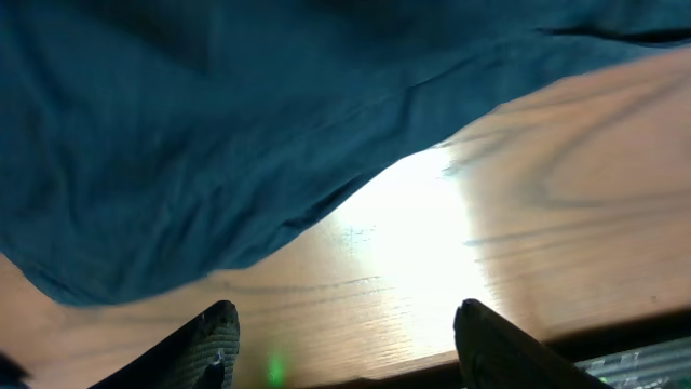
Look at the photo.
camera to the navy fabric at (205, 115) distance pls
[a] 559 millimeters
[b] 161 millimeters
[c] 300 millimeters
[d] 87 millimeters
[b]
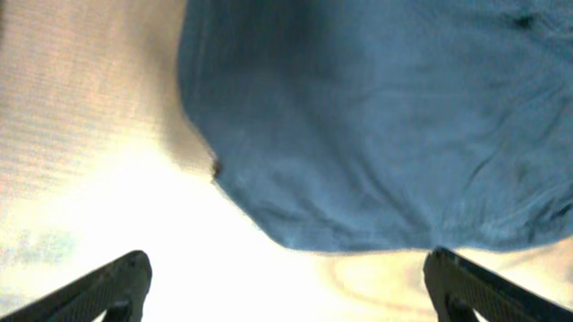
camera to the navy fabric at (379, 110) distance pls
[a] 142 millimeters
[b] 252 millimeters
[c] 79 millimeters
[b]
